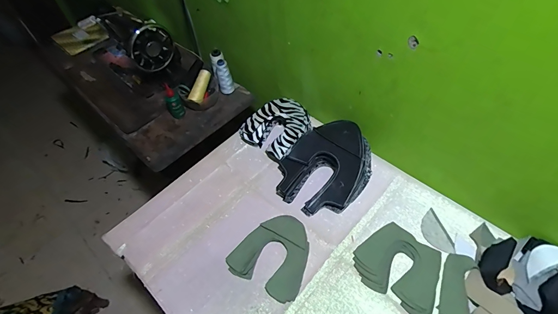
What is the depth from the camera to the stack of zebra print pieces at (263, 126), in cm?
88.0
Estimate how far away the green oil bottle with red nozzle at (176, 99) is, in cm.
96.6
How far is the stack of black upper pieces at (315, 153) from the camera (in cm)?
78.0
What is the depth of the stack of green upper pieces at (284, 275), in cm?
69.8
